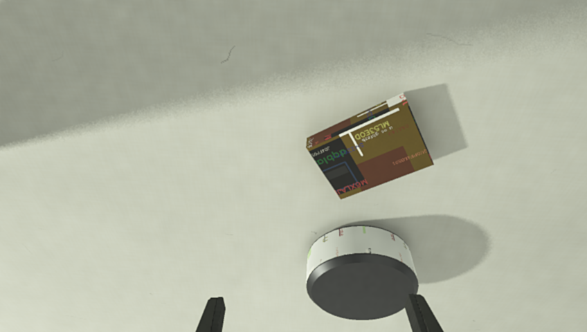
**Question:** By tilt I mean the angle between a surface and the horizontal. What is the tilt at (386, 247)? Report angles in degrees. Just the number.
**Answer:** 90

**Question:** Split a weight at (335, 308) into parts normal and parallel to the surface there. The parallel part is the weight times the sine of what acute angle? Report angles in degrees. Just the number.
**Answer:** 0

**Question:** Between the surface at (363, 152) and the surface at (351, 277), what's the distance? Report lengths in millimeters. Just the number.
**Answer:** 97

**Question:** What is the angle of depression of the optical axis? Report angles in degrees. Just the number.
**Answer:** 53

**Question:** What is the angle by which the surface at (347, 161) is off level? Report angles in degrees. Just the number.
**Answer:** 0

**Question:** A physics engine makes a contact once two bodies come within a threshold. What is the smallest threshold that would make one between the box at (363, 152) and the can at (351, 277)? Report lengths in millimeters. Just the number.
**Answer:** 36

